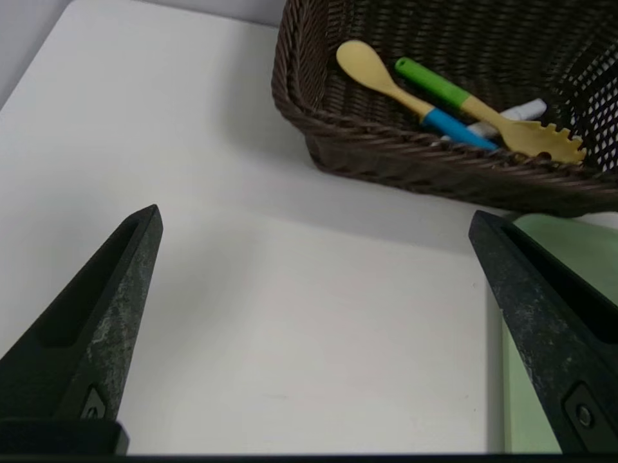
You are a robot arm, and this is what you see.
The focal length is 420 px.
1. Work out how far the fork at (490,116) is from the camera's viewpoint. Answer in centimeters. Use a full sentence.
The z-distance from the camera to the fork at (490,116) is 35.7cm.
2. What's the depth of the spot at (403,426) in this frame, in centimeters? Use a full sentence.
The z-distance from the camera to the spot at (403,426) is 27.1cm.
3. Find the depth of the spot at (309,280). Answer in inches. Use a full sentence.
The estimated depth of the spot at (309,280) from the camera is 12.1in.
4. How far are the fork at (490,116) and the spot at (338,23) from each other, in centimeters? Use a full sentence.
A straight line from the fork at (490,116) to the spot at (338,23) would be 15.3cm long.
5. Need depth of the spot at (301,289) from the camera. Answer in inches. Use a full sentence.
The estimated depth of the spot at (301,289) from the camera is 11.9in.
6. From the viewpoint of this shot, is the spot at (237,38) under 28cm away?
No.
